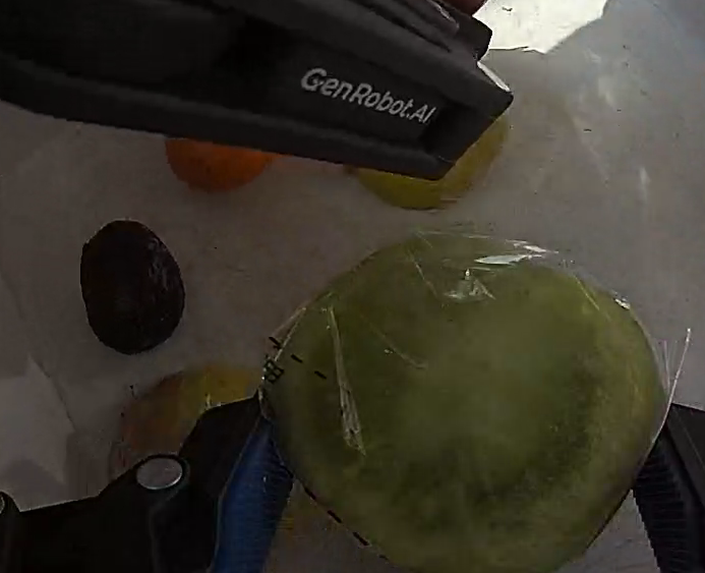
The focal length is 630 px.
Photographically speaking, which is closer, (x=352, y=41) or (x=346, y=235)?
(x=352, y=41)

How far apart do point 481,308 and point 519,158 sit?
0.140m

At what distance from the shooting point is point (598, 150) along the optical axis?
0.715ft

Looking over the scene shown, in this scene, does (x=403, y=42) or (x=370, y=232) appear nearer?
(x=403, y=42)

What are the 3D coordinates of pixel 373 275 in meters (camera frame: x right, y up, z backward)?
(0.003, 0.002, -0.103)

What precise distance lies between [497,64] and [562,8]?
0.046 metres

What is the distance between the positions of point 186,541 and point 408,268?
0.180ft

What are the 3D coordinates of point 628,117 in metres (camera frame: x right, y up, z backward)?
(0.107, 0.065, -0.221)

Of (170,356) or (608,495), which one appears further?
(170,356)

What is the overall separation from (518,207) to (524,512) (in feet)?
0.490

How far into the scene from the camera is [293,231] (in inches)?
8.53

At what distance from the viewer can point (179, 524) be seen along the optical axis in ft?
0.252

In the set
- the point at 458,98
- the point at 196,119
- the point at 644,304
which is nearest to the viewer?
the point at 196,119

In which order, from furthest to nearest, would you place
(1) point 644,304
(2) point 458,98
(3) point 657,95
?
1. (3) point 657,95
2. (1) point 644,304
3. (2) point 458,98

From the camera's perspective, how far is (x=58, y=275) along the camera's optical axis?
217mm

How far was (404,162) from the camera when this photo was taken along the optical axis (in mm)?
93

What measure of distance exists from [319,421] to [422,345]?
0.064 ft

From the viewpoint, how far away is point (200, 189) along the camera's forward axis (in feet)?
0.735

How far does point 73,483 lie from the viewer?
0.619 ft

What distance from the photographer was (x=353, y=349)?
0.097 meters

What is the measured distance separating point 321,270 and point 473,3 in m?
0.105

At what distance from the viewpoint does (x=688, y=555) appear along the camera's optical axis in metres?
0.068

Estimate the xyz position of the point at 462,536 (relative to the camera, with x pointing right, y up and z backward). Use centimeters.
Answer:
(1.4, -3.5, -8.2)
